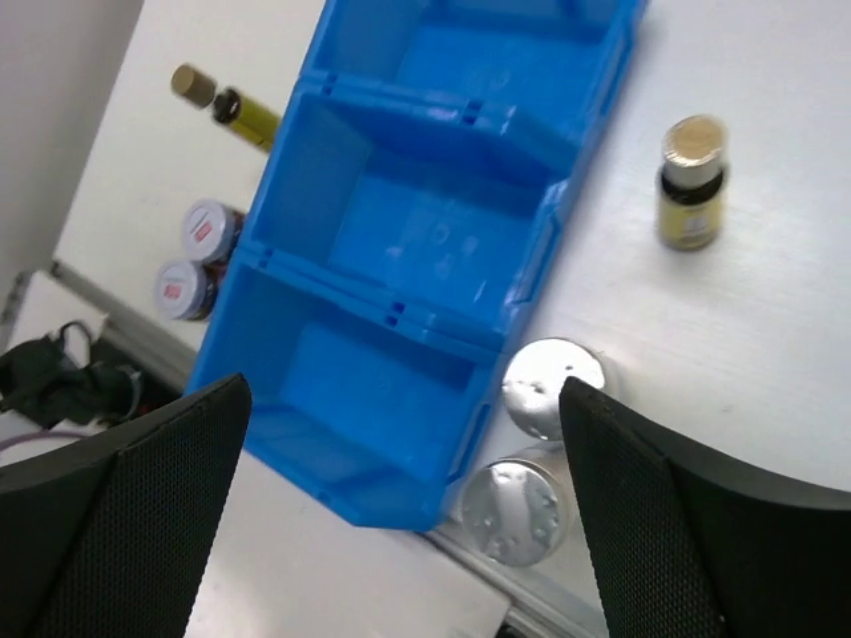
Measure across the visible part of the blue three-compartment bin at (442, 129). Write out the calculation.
Physical size ≈ 24.9 cm
Edges: (265, 174), (544, 279)
Apparent size = √((544 - 265)² + (279 - 174)²) = 298 px
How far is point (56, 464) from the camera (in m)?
0.083
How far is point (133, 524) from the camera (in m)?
0.091
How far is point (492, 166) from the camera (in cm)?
43.1
